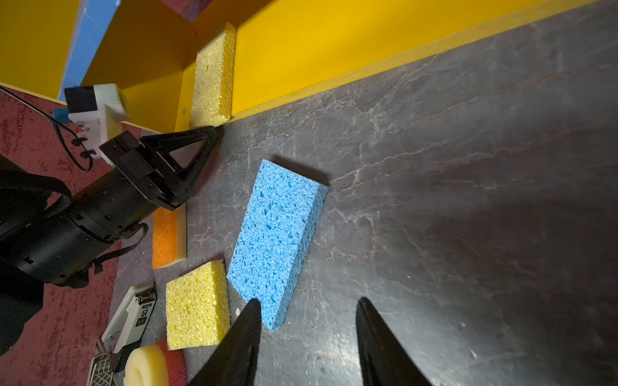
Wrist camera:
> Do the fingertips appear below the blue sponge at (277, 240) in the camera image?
Yes.
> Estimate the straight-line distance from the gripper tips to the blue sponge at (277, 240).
Distance from the claw tips to the blue sponge at (277, 240) is estimated at 95mm.
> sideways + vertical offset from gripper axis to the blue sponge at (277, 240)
The alignment correction needed for the blue sponge at (277, 240) in the tool frame is 24mm left and 32mm down.
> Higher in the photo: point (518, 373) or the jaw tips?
The jaw tips are higher in the photo.
